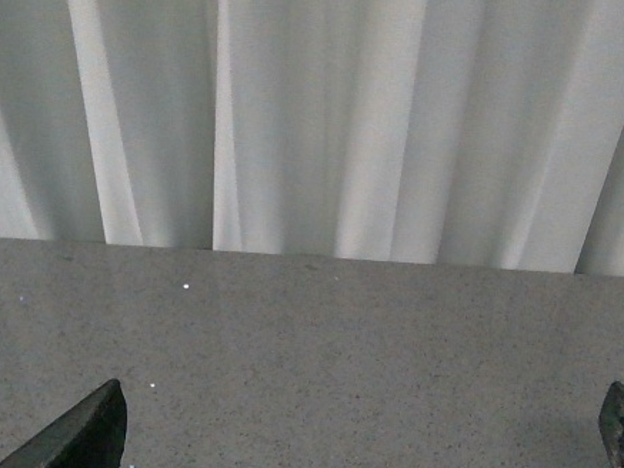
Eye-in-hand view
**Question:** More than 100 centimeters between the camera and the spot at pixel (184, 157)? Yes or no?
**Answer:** no

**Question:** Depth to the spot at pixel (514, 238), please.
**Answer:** approx. 65.4 centimeters

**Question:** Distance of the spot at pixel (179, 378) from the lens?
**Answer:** approx. 48.4 centimeters

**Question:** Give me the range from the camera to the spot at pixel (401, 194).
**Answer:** approx. 63.2 centimeters

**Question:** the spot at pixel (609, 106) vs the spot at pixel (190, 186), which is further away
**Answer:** the spot at pixel (190, 186)

